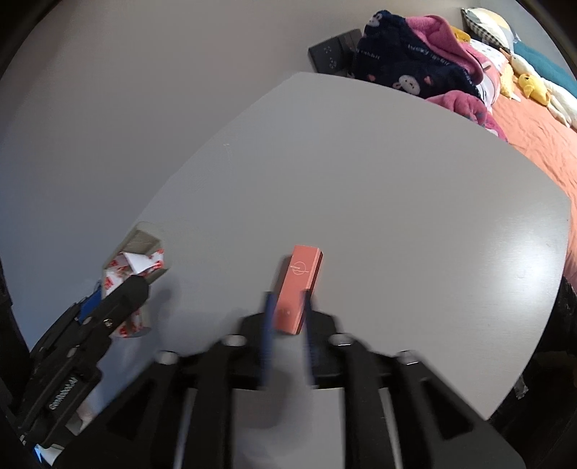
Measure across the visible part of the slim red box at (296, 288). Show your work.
Actual span ≈ 6.4 cm
Endpoints: (283, 331), (310, 246)
Apparent span = sqrt((310 - 283)^2 + (331 - 246)^2) = 89 px
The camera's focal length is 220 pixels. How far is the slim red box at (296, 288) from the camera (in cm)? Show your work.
Depth = focal length * actual span / apparent span = 220 * 6.4 / 89 = 15.8 cm
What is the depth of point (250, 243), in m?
0.21
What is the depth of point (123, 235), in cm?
32.5
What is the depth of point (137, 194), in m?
0.30
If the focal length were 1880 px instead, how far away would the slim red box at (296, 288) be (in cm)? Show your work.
Depth = focal length * actual span / apparent span = 1880 * 6.4 / 89 = 135.2 cm
